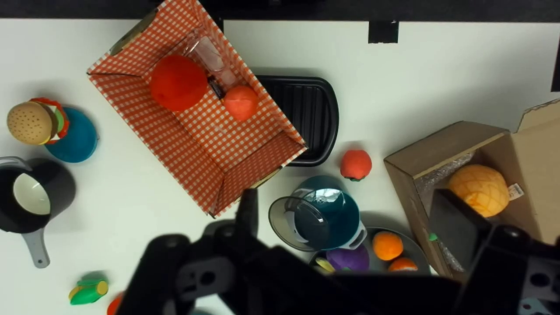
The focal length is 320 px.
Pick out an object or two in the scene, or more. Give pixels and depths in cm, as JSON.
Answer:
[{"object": "red toy fruit", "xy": [355, 164], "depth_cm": 54.7}, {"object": "red checkered box", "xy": [162, 148], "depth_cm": 46.7}, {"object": "cardboard box", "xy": [400, 188], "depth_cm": 56.1}, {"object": "lid", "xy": [298, 222], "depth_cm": 54.0}, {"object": "black grill tray", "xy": [321, 118], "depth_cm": 55.6}, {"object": "teal pot", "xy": [345, 216], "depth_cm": 57.8}]

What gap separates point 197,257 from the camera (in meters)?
0.11

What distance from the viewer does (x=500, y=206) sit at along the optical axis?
485 mm

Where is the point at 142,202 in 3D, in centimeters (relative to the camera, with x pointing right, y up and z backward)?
(-26.2, -8.2, -60.8)

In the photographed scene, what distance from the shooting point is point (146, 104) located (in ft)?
1.61

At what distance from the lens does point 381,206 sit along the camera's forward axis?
0.62 meters

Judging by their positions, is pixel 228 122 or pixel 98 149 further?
pixel 98 149

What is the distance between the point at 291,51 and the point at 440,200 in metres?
0.44

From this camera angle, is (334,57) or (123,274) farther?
(123,274)

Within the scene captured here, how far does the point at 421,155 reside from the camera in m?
0.52

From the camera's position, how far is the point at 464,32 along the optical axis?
533mm

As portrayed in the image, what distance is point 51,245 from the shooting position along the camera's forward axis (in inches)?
24.84

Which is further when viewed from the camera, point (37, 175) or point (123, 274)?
point (123, 274)

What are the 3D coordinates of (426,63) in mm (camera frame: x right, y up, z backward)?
(246, 163, -545)

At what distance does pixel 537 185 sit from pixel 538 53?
23.5cm

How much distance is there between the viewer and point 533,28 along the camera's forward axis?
1.753 feet

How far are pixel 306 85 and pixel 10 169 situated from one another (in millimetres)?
513

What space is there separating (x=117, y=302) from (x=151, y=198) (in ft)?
0.80
